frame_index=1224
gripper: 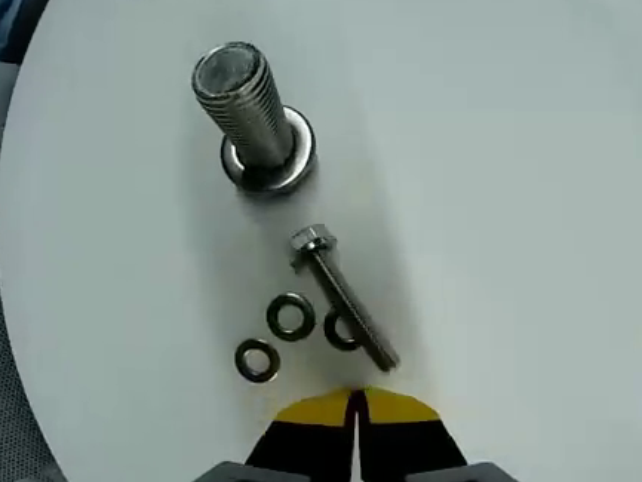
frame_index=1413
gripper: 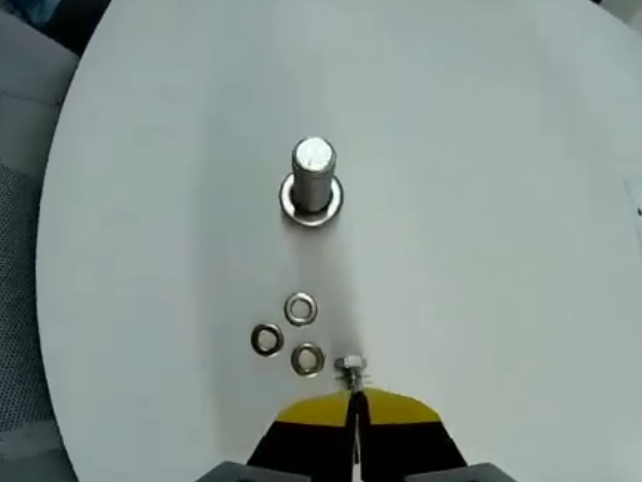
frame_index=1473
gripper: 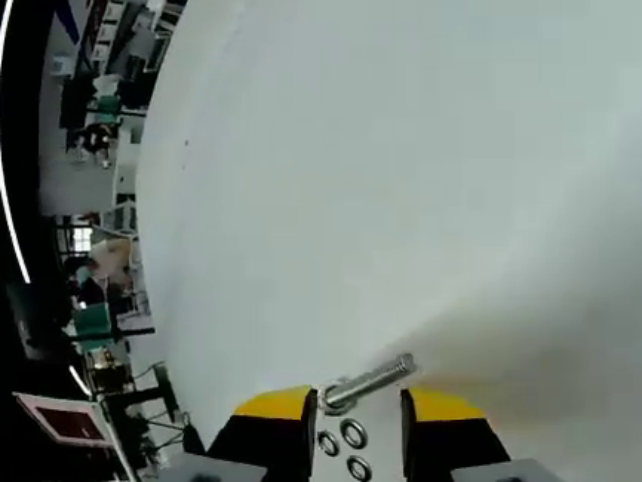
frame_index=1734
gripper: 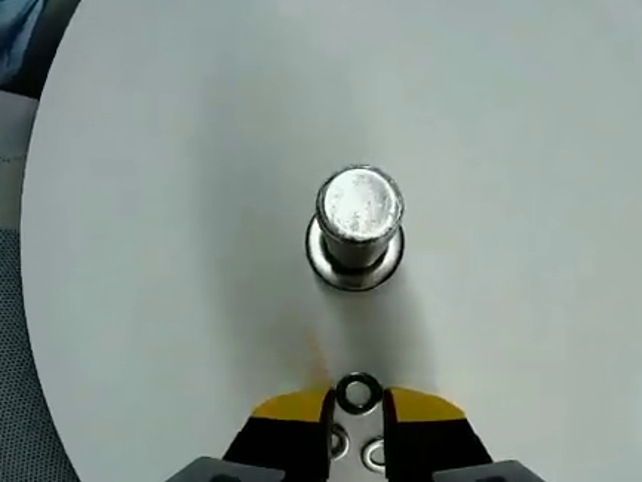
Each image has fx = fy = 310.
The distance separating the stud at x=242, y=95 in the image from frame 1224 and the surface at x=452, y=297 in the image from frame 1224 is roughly 108 mm.
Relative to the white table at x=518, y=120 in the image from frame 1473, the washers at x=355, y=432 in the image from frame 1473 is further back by 64 mm.
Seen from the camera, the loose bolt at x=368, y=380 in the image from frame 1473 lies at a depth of 137 mm.
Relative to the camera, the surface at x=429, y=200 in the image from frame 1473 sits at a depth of 119 mm.
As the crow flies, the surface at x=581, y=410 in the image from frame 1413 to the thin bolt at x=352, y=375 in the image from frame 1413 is 212 mm.
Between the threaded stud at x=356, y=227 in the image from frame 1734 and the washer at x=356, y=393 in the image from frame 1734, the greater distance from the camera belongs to the washer.
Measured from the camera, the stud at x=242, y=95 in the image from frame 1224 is 66 mm away.
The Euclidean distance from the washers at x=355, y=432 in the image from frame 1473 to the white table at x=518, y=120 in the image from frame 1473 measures 172 mm.
